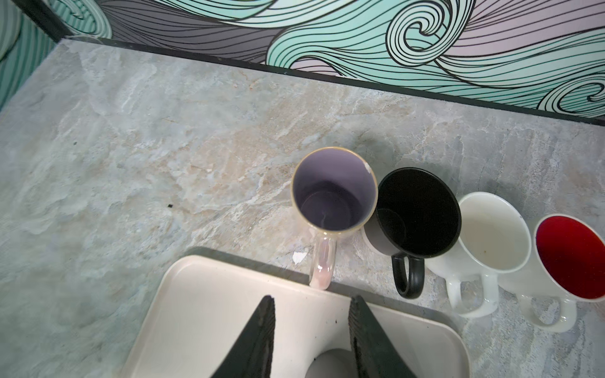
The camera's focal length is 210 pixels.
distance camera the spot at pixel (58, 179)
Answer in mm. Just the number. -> 316
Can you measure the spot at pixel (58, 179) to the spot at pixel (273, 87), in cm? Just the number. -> 36.0
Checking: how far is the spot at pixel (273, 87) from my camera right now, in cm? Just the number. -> 40.2
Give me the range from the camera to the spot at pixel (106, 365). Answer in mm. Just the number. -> 239
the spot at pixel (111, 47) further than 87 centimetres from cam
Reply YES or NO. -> NO
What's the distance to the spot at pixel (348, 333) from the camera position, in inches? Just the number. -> 10.3
